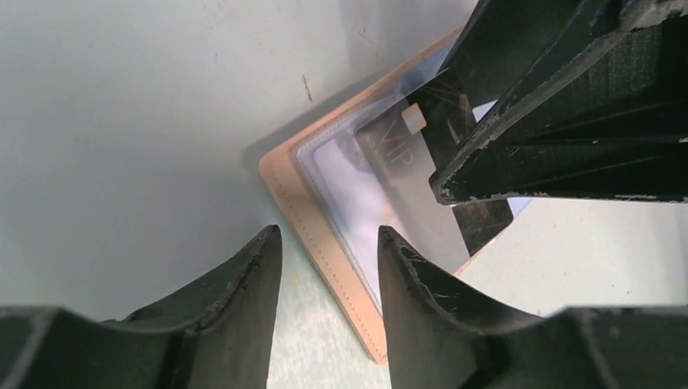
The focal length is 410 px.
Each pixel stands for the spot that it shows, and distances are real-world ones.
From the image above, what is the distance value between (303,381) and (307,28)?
5.51 inches

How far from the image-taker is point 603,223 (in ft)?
0.97

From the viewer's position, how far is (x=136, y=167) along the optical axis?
0.13 meters

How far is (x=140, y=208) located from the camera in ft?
0.42

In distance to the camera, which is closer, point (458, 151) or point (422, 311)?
point (422, 311)

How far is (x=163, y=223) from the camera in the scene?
0.431ft

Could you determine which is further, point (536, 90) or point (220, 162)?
point (220, 162)

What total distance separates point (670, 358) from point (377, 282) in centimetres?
14.6

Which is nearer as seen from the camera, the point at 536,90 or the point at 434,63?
the point at 536,90

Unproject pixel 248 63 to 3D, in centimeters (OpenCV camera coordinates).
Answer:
(-3.5, -4.8, 14.8)

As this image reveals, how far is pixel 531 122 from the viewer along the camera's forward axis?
124 millimetres

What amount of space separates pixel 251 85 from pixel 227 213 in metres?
0.05

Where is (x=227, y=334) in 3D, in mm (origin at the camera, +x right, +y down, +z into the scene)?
(-21, 25, 74)

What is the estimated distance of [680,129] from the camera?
0.11 metres

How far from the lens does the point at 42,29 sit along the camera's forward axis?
0.11m

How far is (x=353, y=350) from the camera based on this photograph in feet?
0.57

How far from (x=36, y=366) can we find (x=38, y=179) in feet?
0.34

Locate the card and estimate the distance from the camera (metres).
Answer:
(402, 137), 0.174 metres
